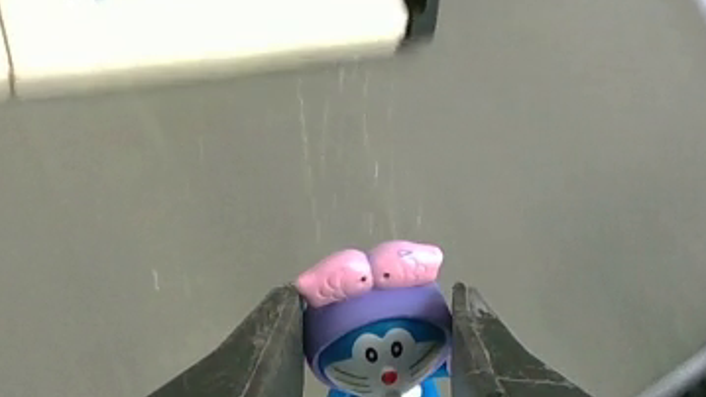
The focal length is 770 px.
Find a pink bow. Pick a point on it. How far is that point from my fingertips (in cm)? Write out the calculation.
Where the fingertips would meet: pixel (376, 308), depth ≈ 14.9 cm
Pink bow: pixel (347, 276), depth ≈ 13.5 cm
Forward = object depth - fingertip depth = 13.5 - 14.9 = -1.4 cm
Right of the fingertips ≈ -0.5 cm
Down from the fingertips ≈ -0.7 cm
Total distance = √(forward² + right² + down²) = √((-1.4)² + (-0.5)² + (-0.7)²) = 1.6 cm
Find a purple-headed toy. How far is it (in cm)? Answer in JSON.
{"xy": [376, 311], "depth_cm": 13.1}
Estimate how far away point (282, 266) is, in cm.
42.9
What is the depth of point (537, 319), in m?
0.500
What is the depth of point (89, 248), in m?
0.383
